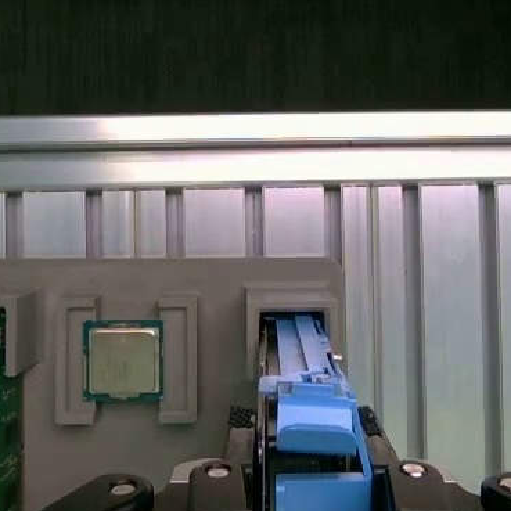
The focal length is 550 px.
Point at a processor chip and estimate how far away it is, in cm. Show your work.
Position in the image: (122, 349)
Opposite edges: (122, 321), (122, 400)
Size in pixels = 400 − 321 = 79 px
Real size ≈ 3.6 cm
Depth = focal length × real size ÷ size in pixels = 550 × 3.6 ÷ 79 = 25.1 cm
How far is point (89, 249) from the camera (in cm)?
26.9
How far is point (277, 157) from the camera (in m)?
0.28
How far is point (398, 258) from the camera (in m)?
0.28
